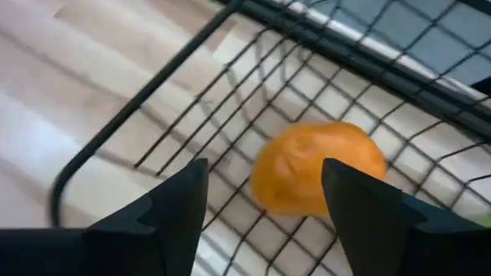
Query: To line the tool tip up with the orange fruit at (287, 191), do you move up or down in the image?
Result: Down
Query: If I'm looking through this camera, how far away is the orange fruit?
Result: 17.2 cm
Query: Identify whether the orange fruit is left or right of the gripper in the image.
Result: Right
